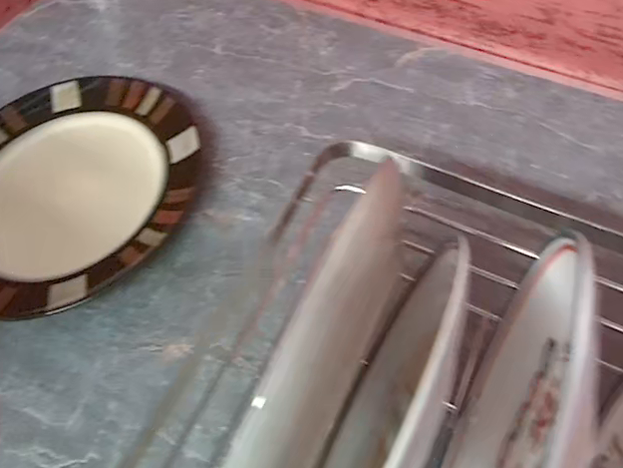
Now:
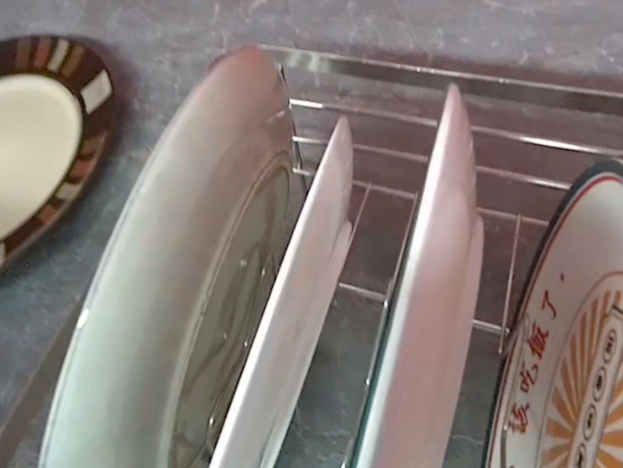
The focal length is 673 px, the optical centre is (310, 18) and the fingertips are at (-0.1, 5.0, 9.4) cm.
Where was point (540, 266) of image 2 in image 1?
[612, 410]
